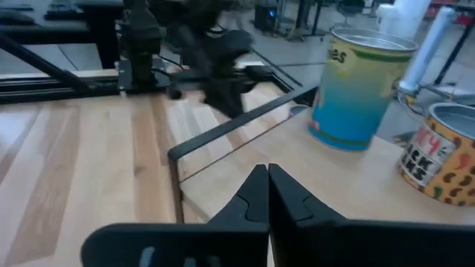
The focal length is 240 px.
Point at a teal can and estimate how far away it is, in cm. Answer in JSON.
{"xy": [369, 55], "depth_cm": 17.7}
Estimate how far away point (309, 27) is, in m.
4.20
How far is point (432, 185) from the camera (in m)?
0.18
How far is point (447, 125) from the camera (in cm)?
16.6
